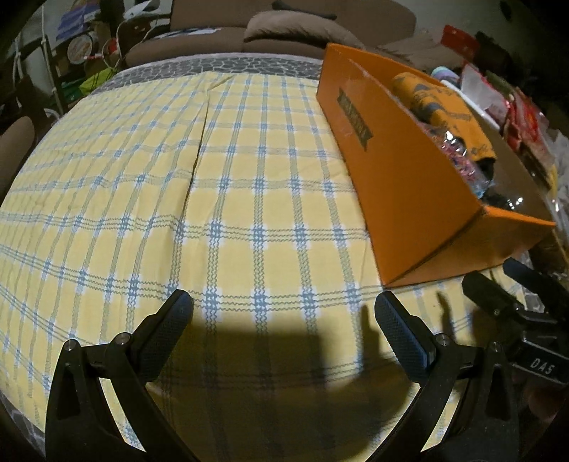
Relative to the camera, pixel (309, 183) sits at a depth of 18.3 centimeters.
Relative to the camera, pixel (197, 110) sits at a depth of 22.9 centimeters.
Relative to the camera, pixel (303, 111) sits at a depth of 25.8 centimeters.
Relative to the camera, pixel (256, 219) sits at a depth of 15.7 centimeters.
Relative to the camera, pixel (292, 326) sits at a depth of 12.0 centimeters.
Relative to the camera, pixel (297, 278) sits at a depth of 13.7 centimeters.
